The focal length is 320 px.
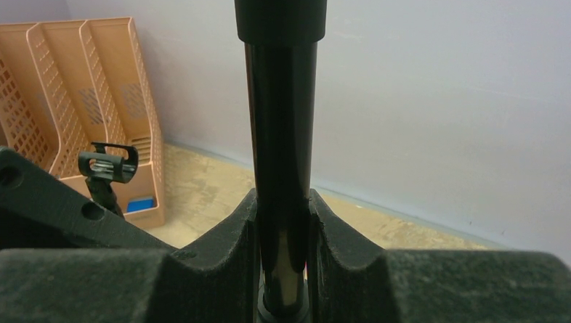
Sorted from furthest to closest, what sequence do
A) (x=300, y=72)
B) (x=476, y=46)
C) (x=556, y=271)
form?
(x=476, y=46), (x=300, y=72), (x=556, y=271)

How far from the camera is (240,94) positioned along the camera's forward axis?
62.2 cm

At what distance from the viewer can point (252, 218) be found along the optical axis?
107mm

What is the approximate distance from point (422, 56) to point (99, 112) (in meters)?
0.652

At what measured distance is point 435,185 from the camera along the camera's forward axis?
526 millimetres

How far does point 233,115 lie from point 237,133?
1.61 inches

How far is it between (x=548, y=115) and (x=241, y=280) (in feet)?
1.605

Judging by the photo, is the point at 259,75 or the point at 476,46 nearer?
the point at 259,75

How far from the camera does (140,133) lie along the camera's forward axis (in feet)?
2.432

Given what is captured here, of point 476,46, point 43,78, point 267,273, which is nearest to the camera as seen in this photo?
point 267,273

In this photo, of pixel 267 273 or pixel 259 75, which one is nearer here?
pixel 259 75

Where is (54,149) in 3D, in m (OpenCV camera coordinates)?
(-0.503, -0.025, 0.682)

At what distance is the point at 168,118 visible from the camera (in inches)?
29.79

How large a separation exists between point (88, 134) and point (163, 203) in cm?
29.3

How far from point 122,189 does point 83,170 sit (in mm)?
234

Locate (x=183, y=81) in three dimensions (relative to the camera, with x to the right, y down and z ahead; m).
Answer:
(-0.219, -0.171, 0.677)

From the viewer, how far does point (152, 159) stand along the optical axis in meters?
0.559

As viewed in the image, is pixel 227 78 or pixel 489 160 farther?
pixel 227 78

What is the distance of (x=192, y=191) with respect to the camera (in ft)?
2.006

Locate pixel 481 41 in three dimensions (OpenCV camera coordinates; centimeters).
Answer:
(25.3, -15.6, 40.3)

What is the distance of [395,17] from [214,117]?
0.409m

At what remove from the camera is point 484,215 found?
1.677 ft

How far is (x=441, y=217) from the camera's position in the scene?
1.800ft
